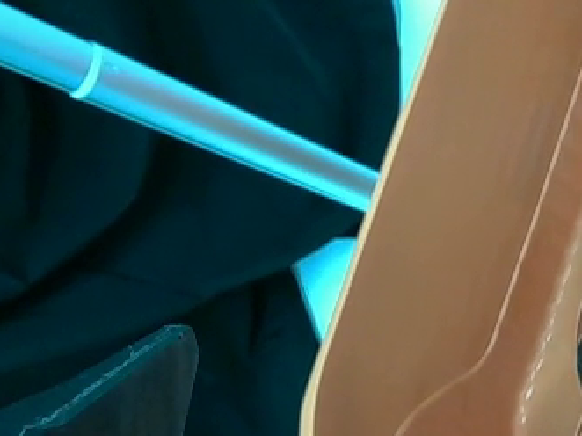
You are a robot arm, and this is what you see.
The depth at pixel [261, 319] is 51.1 cm.
In camera coordinates, pixel [192, 21] has a depth of 42.0 cm.
The distance of pixel [401, 410] from pixel [454, 116] is about 13.2 cm.
From the viewpoint of this photo, pixel [443, 138] is 29.6 cm away.
From the viewpoint of this photo, pixel [401, 410] is 29.9 cm away.
Pixel [261, 319] lies at a distance from pixel [443, 138] of about 25.7 cm.
